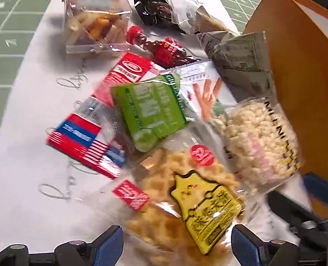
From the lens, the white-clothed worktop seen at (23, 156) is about 185 mm away.
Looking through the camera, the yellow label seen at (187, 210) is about 161 mm away.
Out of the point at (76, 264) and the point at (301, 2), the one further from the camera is the point at (301, 2).
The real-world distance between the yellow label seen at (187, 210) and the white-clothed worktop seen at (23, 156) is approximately 127 mm.
